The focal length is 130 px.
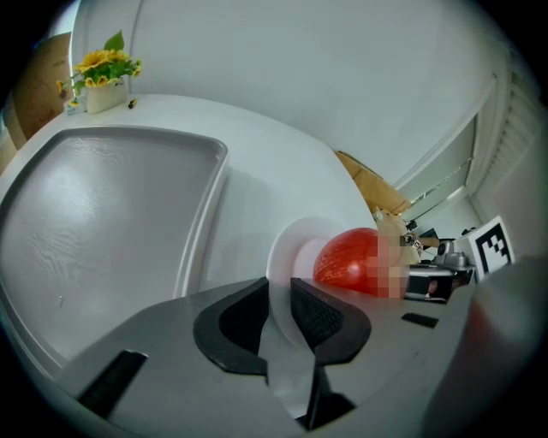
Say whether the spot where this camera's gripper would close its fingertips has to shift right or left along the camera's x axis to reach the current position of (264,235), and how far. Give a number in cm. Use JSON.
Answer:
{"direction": "left", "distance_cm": 2.0}

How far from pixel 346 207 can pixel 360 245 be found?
0.522 ft

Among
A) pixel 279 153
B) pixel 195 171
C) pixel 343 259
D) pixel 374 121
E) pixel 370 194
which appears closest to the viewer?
pixel 343 259

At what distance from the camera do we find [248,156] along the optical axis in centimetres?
19.7

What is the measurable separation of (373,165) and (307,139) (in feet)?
2.377

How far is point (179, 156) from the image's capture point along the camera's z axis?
0.406ft

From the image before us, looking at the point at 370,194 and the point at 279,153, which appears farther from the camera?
the point at 370,194

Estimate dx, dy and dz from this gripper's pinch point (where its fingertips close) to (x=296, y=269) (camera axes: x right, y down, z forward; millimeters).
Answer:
(13, 0, 13)

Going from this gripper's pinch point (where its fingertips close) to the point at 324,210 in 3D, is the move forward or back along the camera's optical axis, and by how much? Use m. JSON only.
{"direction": "forward", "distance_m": 0.090}

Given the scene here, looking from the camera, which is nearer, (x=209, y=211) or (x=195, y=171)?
(x=209, y=211)

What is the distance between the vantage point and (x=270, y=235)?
0.134 metres

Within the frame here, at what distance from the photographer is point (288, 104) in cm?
43.4

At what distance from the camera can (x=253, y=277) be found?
0.342 feet

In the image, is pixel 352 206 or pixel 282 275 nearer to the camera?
pixel 282 275

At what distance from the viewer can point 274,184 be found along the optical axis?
18.2 cm

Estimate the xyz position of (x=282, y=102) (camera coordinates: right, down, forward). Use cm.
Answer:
(2.8, -47.0, 42.3)

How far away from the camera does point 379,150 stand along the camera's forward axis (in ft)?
2.164

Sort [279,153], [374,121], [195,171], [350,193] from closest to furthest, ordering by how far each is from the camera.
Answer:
[195,171] < [279,153] < [350,193] < [374,121]

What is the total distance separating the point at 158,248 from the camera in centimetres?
7.9

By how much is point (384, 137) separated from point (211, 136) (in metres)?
0.935

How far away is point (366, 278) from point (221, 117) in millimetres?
385

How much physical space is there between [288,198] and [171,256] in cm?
14.9

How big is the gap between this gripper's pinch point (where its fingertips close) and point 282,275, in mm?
7

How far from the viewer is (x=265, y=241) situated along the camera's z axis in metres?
0.128

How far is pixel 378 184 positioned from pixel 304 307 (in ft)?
3.851

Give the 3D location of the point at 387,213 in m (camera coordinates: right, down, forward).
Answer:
(1.315, -0.042, 1.248)

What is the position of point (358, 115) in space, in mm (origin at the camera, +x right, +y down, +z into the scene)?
(411, -507, 480)
